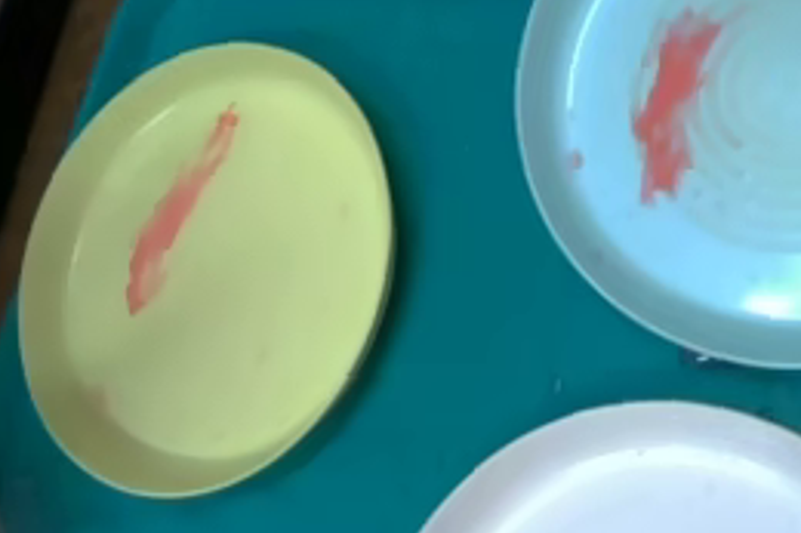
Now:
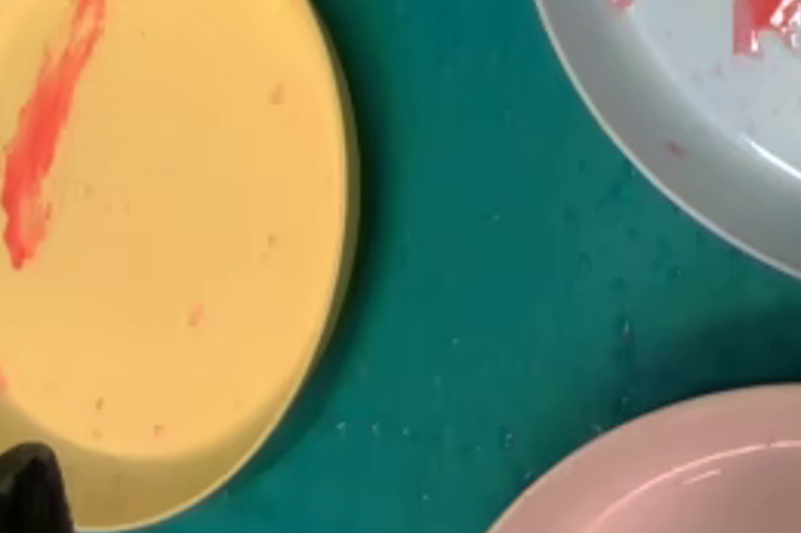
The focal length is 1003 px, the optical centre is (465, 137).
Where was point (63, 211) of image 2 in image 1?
[175, 276]
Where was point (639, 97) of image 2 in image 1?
[578, 223]
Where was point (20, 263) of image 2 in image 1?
[134, 311]
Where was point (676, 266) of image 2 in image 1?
[592, 337]
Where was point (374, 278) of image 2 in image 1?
[392, 336]
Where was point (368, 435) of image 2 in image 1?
[373, 445]
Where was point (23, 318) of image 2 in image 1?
[129, 353]
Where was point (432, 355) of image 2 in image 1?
[426, 390]
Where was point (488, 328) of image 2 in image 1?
[466, 373]
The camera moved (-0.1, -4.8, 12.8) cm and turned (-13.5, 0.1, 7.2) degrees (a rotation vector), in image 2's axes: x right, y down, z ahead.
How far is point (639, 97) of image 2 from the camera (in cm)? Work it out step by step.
Match in image 1: (578, 223)
Lens distortion: small
Corrected for the turn = (578, 223) rotated by (13.5, -0.1, -7.2) degrees = (572, -29)
Parallax in y = -29 - 97 = -126 px
Pixels from centre = -29 - 137 = -166 px
Depth = (focal length * move down - pixels from centre * move ahead) / parallax = (1003 * (-4.8) - (-166) * 12.8) / (-126) = (-4814.4 - (-2124.8)) / (-126) = -2689.6 / (-126) = 21.3 cm
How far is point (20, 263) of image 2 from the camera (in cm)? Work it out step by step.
Match in image 1: (134, 311)
Lens distortion: small
Corrected for the turn = (134, 311) rotated by (13.5, -0.1, -7.2) degrees = (147, 113)
Parallax in y = 113 - 263 = -150 px
Pixels from centre = 113 - 137 = -24 px
Depth = (focal length * move down - pixels from centre * move ahead) / parallax = (1003 * (-4.8) - (-24) * 12.8) / (-150) = (-4814.4 - (-307.2)) / (-150) = -4507.2 / (-150) = 30.0 cm
